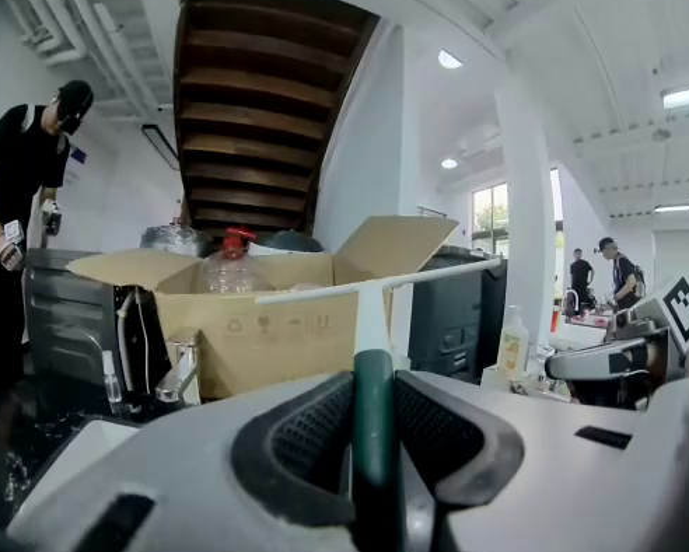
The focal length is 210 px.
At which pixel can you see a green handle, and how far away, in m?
(371, 402), 0.093 metres
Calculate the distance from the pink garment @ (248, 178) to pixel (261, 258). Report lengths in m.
no pink garment visible
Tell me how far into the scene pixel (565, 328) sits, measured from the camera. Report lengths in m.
1.158
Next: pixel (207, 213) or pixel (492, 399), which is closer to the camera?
pixel (492, 399)
